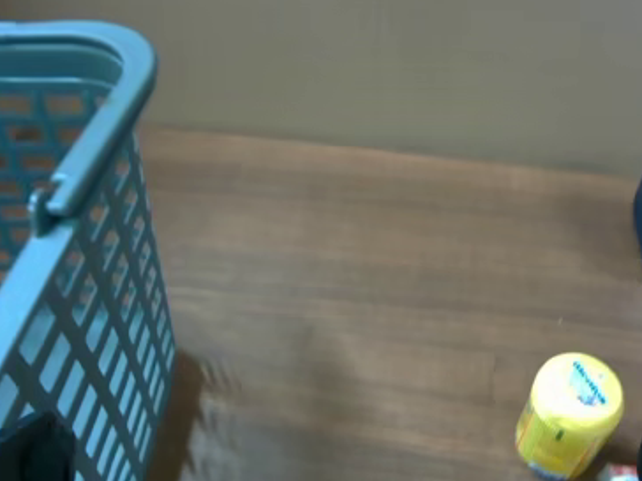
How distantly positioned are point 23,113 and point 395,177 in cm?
40.8

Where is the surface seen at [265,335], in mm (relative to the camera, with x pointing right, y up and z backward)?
(-50, -87, -526)

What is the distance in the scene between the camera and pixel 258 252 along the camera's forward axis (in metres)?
0.603

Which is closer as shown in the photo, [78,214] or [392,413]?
[78,214]

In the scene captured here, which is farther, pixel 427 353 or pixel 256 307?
pixel 256 307

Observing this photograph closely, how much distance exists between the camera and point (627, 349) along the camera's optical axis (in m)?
0.491

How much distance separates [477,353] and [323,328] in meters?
0.140

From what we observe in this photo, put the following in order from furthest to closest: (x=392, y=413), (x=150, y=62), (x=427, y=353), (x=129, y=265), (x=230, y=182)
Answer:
(x=230, y=182) > (x=427, y=353) > (x=392, y=413) > (x=129, y=265) > (x=150, y=62)

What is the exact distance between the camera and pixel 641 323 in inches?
20.06

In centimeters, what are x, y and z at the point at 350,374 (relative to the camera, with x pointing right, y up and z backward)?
(2.5, -11.5, -49.2)

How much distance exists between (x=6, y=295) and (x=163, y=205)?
1.513ft

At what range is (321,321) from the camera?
0.534 metres

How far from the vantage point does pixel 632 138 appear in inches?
25.07

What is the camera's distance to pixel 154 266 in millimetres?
399

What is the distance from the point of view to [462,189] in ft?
2.157

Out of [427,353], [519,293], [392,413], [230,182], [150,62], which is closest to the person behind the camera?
[150,62]

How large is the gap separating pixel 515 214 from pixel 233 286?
31.5cm

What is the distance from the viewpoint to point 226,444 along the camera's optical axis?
1.487 ft

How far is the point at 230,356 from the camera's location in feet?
1.682

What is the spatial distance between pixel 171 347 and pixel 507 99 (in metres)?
0.452

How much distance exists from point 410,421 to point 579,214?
0.320m

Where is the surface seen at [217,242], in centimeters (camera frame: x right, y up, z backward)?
(-10.9, -0.2, -61.7)

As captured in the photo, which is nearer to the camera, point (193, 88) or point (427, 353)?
point (427, 353)
